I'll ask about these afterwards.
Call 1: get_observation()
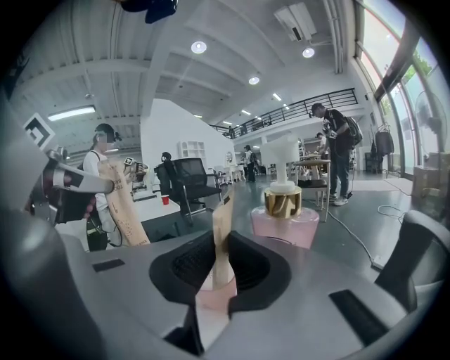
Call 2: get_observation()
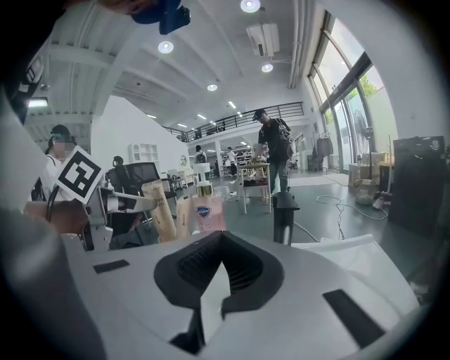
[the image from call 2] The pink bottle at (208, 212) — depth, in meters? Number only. 0.23
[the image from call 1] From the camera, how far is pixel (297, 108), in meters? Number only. 4.09
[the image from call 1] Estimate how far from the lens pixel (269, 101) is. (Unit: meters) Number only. 5.84
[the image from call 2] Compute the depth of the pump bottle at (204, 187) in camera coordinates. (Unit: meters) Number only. 0.23
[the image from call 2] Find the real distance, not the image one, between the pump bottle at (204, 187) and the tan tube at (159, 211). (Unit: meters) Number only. 0.12
